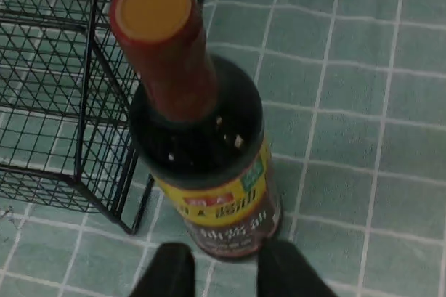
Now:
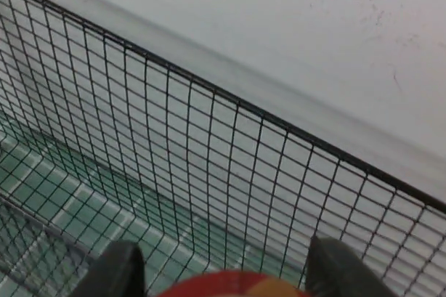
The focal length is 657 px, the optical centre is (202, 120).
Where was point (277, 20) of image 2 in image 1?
out of view
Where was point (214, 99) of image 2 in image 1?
out of view
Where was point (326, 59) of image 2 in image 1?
out of view
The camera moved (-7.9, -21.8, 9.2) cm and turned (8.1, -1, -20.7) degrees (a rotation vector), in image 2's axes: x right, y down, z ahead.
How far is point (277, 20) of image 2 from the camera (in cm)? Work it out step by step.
Match in image 1: out of view, so can't triangulate
Depth by eye ≈ 32.4 cm
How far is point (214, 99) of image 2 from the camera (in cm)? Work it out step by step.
Match in image 1: out of view, so can't triangulate
Depth by eye ≈ 39.5 cm
